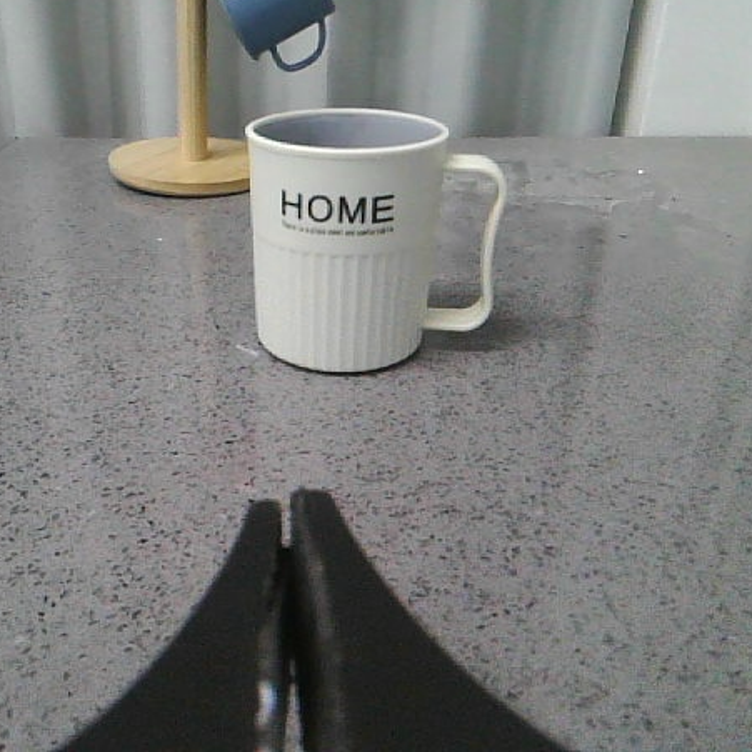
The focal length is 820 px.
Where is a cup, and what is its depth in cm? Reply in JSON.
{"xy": [350, 240], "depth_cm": 31.9}
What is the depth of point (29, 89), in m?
0.765
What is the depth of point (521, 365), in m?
0.359
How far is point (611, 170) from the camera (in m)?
0.646
